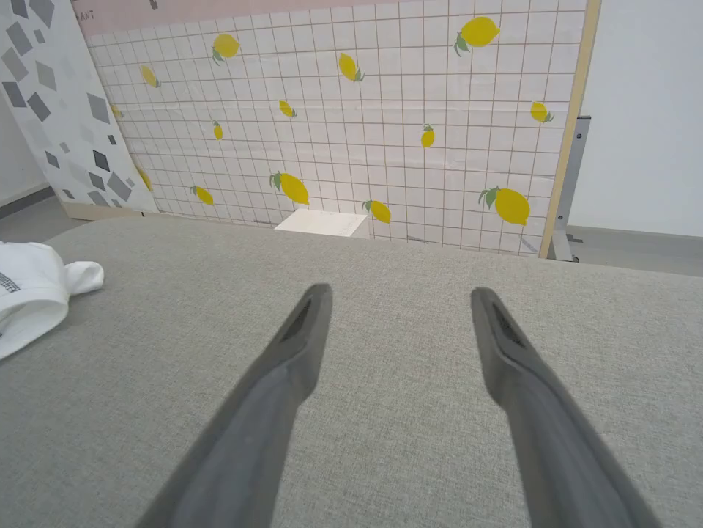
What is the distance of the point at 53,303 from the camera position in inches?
12.89

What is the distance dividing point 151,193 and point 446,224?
101.6 cm

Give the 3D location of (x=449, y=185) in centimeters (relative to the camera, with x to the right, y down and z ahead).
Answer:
(24.0, -18.8, 85.5)

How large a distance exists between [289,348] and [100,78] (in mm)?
1366

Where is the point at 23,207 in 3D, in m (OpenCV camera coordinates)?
(-1.544, -0.265, 1.809)

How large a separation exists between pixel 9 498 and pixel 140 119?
1.161 m

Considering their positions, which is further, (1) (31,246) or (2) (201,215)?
(2) (201,215)

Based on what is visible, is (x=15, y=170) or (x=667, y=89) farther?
(x=15, y=170)

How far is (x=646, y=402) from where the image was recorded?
20.9 centimetres

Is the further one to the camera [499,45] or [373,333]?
[499,45]

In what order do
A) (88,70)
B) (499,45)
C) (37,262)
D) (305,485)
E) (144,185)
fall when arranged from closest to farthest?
(305,485) → (37,262) → (499,45) → (88,70) → (144,185)

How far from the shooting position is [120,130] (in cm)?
118.9

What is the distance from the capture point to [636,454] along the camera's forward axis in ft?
0.607

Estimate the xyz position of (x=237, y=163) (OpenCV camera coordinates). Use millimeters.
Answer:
(-324, -290, 1083)

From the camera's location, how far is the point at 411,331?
285mm

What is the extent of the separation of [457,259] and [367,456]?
23.3 centimetres

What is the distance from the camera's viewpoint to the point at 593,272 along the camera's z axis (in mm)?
341

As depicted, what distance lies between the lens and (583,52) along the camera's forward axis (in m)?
0.611

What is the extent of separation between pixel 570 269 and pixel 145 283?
438mm

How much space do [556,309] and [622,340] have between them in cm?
5.3

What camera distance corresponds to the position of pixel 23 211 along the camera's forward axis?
177.5cm

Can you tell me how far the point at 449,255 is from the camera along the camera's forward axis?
391 millimetres

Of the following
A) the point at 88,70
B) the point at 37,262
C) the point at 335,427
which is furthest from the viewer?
the point at 88,70
